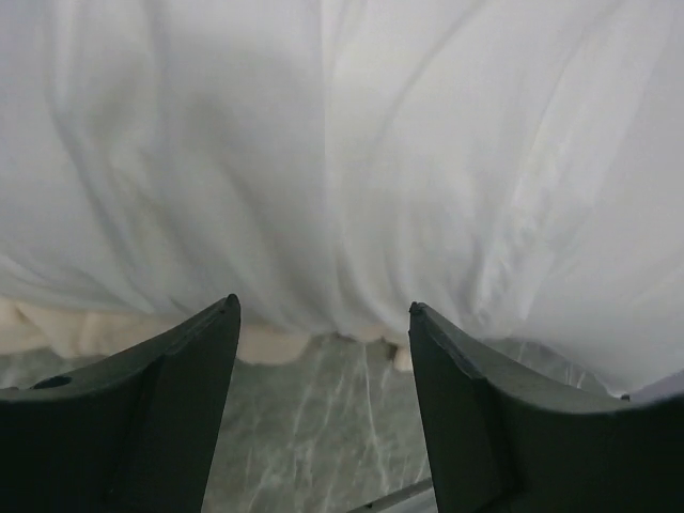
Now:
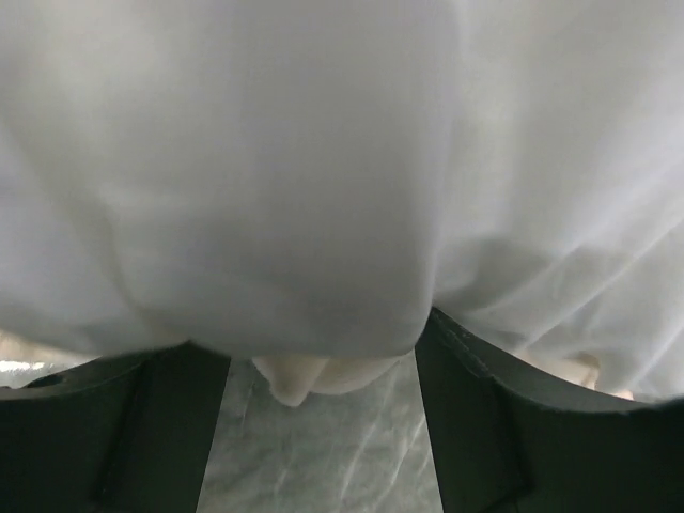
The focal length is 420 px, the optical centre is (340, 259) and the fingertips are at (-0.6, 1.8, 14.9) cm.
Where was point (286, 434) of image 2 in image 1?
[257, 394]
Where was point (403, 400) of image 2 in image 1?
[327, 369]
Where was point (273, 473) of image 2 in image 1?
[251, 418]
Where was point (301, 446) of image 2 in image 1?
[267, 401]
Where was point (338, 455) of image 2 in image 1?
[289, 406]
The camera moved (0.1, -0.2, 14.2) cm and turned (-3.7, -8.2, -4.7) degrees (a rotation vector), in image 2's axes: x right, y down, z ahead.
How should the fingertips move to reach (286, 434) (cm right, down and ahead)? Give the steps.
In image 1: (257, 394)
Lens distortion: small
Without the rotation = (257, 394) rotated by (3.7, 8.2, 4.7) degrees = (310, 358)
Disparity in y = 358 - 434 = -76 px
Pixels from centre = 358 - 259 = 99 px
Depth = (focal length × move down - pixels from centre × move ahead) / disparity = (420 × (-0.2) - 99 × 14.2) / (-76) = (-84 - 1405.8) / (-76) = -1489.8 / (-76) = 19.6 cm
Right of the camera = (x - centre x) × depth / focal length = (286 - 340) × 19.6 / 420 = -2.5 cm
Down from the camera = (y - centre y) × depth / focal length = (434 - 259) × 19.6 / 420 = 8.2 cm
From the fingertips = (right, down, depth) - fingertips = (-2.5, 8.2, 19.6) - (-0.6, 1.8, 14.9) = (-1.9, 6.4, 4.7) cm
Between the fingers? no
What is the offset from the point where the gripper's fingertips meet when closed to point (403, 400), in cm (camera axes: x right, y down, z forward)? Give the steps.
In image 1: (327, 369)
Lens distortion: small
Without the rotation = (327, 369) rotated by (3.7, 8.2, 4.7) degrees = (379, 342)
Disparity in y = 342 - 400 = -58 px
Pixels from centre = 342 - 259 = 83 px
Depth = (focal length × move down - pixels from centre × move ahead) / disparity = (420 × (-0.2) - 83 × 14.2) / (-58) = (-84 - 1178.6) / (-58) = -1262.6 / (-58) = 21.8 cm
Right of the camera = (x - centre x) × depth / focal length = (403 - 340) × 21.8 / 420 = 3.3 cm
Down from the camera = (y - centre y) × depth / focal length = (400 - 259) × 21.8 / 420 = 7.3 cm
From the fingertips = (right, down, depth) - fingertips = (3.3, 7.3, 21.8) - (-0.6, 1.8, 14.9) = (3.9, 5.5, 6.9) cm
Between the fingers? no
